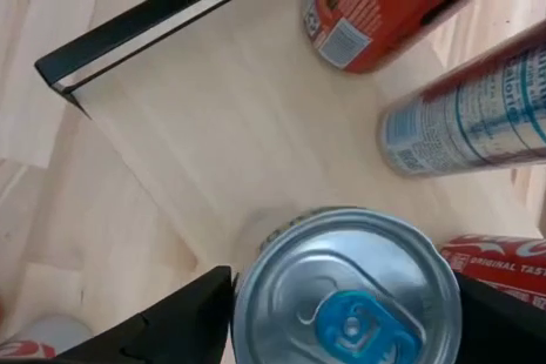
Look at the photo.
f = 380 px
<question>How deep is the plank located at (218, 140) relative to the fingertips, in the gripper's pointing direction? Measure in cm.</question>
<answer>About 11.7 centimeters, forward only.</answer>
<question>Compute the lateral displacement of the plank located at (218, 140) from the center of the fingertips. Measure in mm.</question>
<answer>Maybe 54 millimeters to the left.</answer>
